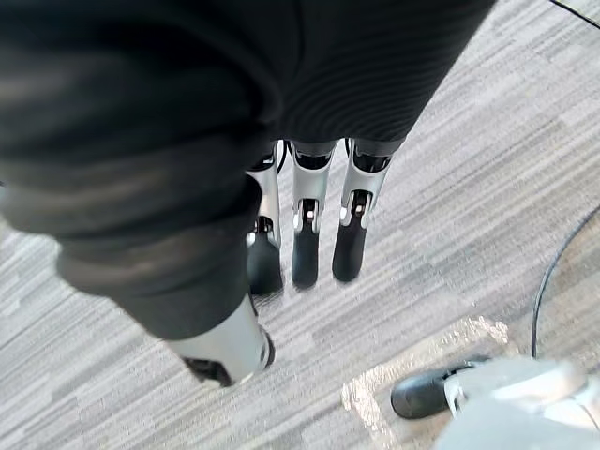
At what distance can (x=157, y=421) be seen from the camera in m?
0.681

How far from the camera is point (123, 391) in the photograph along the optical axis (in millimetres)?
742

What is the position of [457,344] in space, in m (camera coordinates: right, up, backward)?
(0.297, -0.195, -0.511)

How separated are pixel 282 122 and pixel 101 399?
98.6 centimetres

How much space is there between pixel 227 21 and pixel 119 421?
0.955 meters

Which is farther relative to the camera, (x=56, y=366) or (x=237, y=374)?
(x=56, y=366)

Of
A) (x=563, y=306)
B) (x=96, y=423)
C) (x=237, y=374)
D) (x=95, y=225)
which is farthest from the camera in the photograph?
(x=96, y=423)

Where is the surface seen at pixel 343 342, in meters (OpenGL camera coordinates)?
(0.104, -0.215, -0.574)

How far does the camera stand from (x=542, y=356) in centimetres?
46.7

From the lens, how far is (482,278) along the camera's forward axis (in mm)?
522

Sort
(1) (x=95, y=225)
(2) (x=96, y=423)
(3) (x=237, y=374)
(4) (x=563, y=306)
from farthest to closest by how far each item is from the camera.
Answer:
(2) (x=96, y=423), (4) (x=563, y=306), (3) (x=237, y=374), (1) (x=95, y=225)

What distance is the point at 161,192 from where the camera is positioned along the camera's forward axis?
47 mm

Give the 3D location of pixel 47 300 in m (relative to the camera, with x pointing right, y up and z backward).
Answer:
(-0.835, -0.218, -0.963)

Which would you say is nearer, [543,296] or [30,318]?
[543,296]

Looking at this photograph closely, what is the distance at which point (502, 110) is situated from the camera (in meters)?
0.581

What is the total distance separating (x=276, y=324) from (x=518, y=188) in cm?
55.6

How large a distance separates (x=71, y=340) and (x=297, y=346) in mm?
742

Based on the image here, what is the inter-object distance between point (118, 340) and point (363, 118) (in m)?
0.937

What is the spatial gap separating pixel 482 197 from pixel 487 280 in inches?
6.40

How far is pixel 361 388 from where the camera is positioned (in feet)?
1.786

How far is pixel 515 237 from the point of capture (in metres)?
0.521

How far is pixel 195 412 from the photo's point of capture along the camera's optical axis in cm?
64.8

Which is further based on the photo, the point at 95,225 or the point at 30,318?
the point at 30,318
